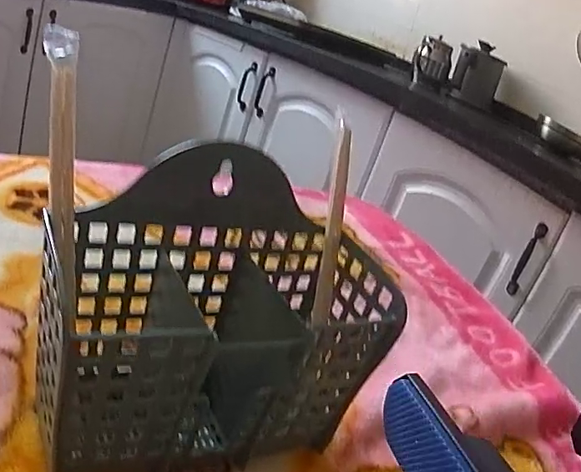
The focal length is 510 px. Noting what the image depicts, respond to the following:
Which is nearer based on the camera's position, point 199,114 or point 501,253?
point 501,253

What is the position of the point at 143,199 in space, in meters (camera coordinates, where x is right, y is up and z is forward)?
(-0.069, 0.018, 0.236)

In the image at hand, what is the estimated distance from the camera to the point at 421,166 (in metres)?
0.916

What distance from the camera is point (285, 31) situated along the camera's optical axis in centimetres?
123.2

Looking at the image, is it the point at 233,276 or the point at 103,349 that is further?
the point at 233,276

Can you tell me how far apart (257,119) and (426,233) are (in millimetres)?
525

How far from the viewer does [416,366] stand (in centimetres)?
43.0

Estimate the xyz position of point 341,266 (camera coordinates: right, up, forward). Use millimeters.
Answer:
(31, -18, 309)

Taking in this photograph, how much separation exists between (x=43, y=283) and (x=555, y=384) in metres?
0.488

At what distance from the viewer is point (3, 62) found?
1.146m

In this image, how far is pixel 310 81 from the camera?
109.9 centimetres

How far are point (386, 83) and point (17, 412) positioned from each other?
86.2 cm

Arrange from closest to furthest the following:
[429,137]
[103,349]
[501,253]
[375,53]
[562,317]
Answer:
1. [103,349]
2. [562,317]
3. [501,253]
4. [429,137]
5. [375,53]

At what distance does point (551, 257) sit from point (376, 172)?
1.247ft

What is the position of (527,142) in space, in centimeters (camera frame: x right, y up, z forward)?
(43.7, 16.5, 85.5)

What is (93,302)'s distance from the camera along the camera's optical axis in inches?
10.11

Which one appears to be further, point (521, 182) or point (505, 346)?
point (521, 182)

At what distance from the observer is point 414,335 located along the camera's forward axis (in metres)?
0.479

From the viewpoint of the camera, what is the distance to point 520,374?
48.1 centimetres

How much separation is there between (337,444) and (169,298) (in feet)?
0.513

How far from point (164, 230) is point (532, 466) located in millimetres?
351

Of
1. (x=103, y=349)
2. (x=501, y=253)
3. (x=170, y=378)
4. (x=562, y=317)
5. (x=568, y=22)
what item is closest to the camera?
(x=103, y=349)

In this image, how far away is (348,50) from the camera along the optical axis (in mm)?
1287
